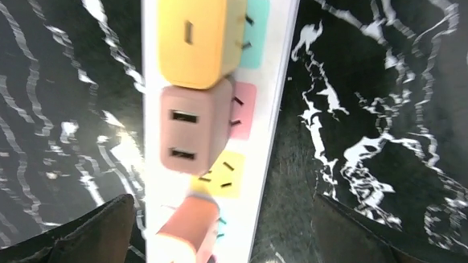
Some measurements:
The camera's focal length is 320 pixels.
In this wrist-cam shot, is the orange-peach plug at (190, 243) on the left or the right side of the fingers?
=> left
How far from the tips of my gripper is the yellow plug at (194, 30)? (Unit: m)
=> roughly 0.076m
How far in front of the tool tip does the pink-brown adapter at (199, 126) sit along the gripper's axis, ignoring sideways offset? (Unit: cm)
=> roughly 1.8cm
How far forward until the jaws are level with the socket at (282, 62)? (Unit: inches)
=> roughly 2.4in
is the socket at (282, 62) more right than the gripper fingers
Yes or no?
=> yes
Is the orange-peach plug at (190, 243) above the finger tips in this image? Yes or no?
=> no
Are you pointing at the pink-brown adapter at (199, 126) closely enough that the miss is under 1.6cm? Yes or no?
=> no
